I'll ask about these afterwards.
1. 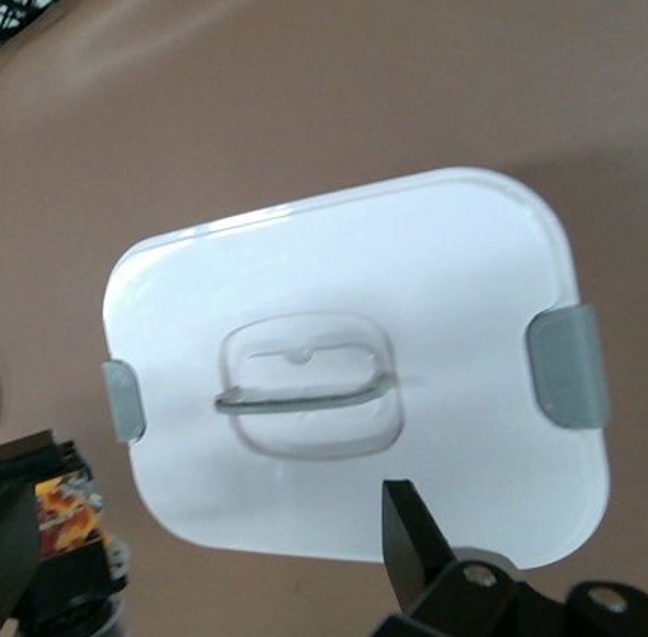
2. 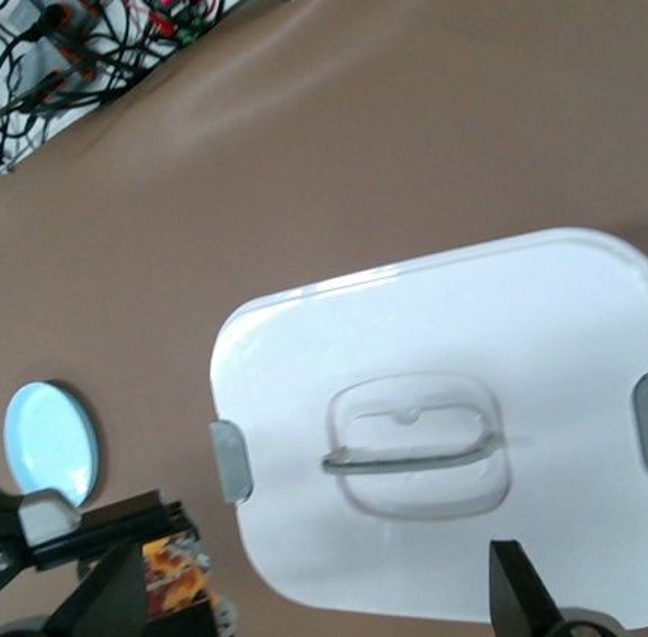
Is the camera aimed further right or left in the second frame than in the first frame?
left
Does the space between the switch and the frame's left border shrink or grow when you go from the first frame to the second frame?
grow
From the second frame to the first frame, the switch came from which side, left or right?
right
